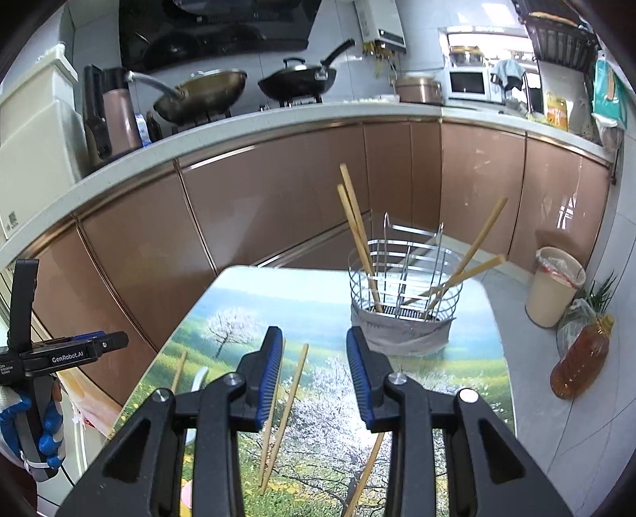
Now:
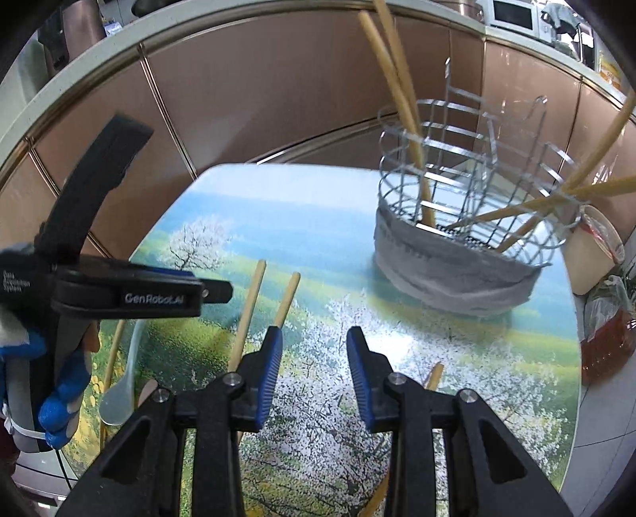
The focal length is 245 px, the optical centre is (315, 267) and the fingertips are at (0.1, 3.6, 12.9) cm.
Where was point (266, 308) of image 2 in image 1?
[289, 365]
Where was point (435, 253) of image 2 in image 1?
[381, 324]
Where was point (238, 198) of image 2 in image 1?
[255, 295]
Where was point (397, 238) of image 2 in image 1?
[362, 319]
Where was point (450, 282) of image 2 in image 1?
[392, 338]
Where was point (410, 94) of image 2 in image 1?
[364, 239]
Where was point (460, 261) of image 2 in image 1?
[395, 326]
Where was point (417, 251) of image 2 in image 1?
[372, 324]
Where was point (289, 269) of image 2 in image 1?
[301, 342]
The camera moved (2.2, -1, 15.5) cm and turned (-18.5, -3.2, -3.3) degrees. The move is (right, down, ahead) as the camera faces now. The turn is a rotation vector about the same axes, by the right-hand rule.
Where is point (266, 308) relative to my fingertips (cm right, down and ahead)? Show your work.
In image 1: (289, 365)
Lens distortion: small
Corrected for the turn = (289, 365) rotated by (18.5, 3.2, 3.3) degrees = (301, 280)
Disparity in x = 301 - 266 = 35 px
Pixels from centre = 301 - 315 = -14 px
Depth = (focal length * move right - pixels from centre * move ahead) / disparity = (245 * 2.2 - (-14) * 15.5) / 35 = (539 - (-217)) / 35 = 756 / 35 = 21.6 cm
Right of the camera = (x - centre x) * depth / focal length = (266 - 315) * 21.6 / 245 = -4.3 cm
Down from the camera = (y - centre y) * depth / focal length = (308 - 267) * 21.6 / 245 = 3.6 cm
Offset = (right, down, depth) - fingertips = (-4.3, 3.6, 21.6) - (0.1, 3.6, 12.9) = (-4.4, 0.0, 8.7) cm
Between the fingers? no
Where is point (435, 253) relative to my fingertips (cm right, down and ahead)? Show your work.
In image 1: (381, 324)
Lens distortion: too large to triangulate
Estimated depth ≈ 14.6 cm
Right of the camera ≈ 7.9 cm
Down from the camera ≈ -0.9 cm
Offset = (right, down, depth) - fingertips = (7.9, -0.9, 14.6) - (0.1, 3.6, 12.9) = (7.8, -4.5, 1.7) cm
Between the fingers? no
